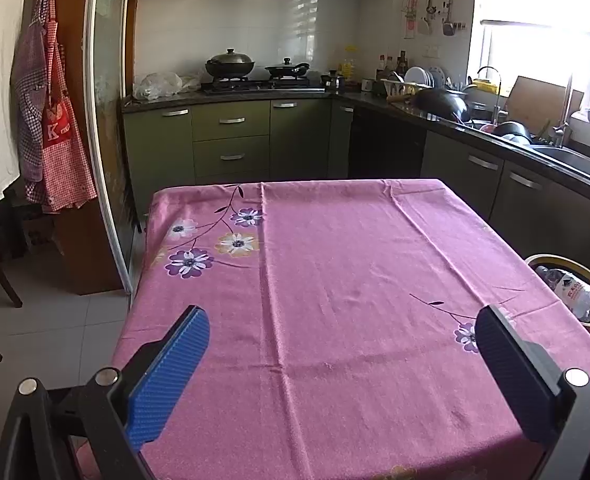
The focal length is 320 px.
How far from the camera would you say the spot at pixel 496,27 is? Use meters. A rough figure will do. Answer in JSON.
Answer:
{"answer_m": 1.22}
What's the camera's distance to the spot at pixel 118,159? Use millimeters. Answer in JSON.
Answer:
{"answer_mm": 1497}
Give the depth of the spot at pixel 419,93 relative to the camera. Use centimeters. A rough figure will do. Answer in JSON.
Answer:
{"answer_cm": 127}
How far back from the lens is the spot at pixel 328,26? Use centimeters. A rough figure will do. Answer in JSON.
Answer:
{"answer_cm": 206}
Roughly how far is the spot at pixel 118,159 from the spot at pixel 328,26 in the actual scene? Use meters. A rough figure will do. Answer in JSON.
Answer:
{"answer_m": 1.75}
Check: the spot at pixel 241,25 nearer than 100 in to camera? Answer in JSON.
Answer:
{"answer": true}
